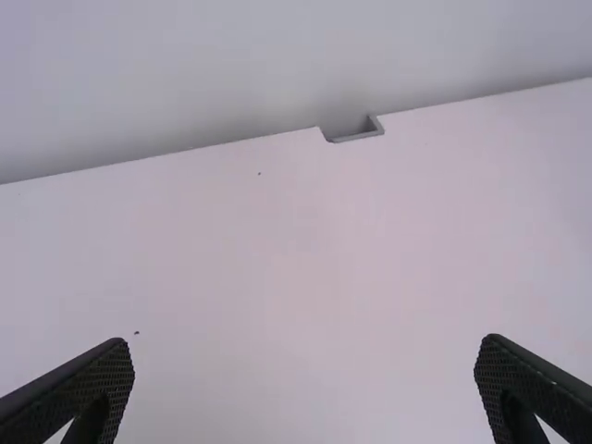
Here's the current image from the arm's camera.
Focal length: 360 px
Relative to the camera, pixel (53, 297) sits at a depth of 27 centimeters.
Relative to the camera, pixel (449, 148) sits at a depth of 38 centimeters.
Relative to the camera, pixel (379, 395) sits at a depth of 23 centimeters.
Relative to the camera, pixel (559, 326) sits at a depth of 26 centimeters.
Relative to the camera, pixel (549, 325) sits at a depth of 26 centimeters.
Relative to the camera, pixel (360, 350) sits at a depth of 25 centimeters.
